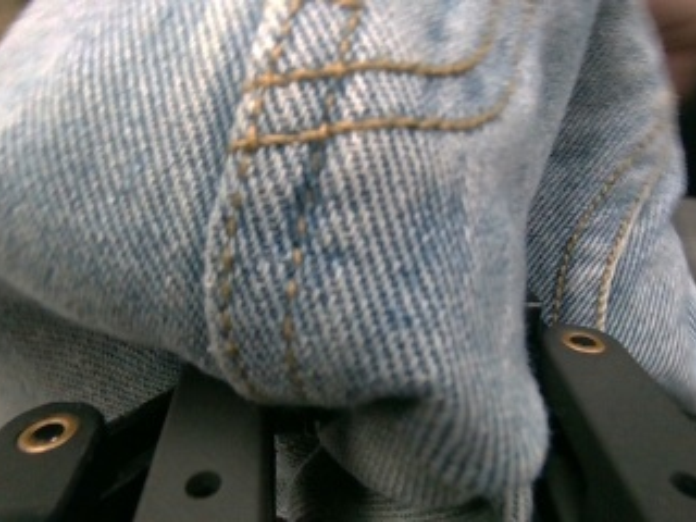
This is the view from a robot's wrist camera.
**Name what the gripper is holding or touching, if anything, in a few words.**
Light blue denim fabric

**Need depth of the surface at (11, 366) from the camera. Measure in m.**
Approx. 0.075 m

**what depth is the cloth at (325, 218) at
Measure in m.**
Approx. 0.056 m

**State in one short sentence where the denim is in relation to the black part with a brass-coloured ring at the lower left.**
The denim is above and to the right of the black part with the brass-coloured ring.

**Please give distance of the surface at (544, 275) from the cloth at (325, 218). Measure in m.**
Approx. 0.062 m

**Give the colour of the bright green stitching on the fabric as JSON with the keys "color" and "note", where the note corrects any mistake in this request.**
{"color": "golden brown", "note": "The stitching is golden brown, not bright green."}

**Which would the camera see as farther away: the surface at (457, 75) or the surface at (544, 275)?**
The surface at (544, 275)

